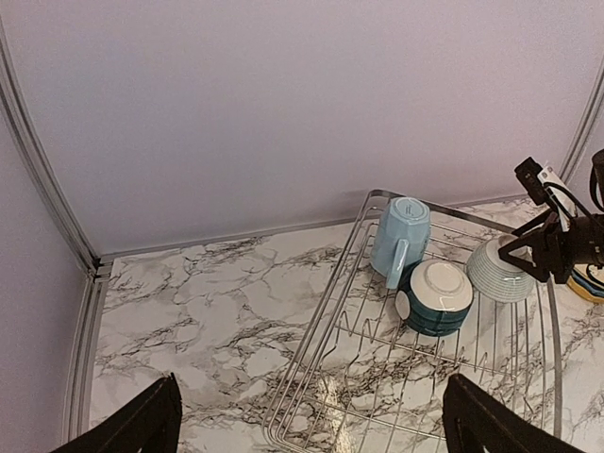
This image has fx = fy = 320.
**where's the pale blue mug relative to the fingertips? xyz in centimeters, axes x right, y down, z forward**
(12.7, -5.6, 32.3)

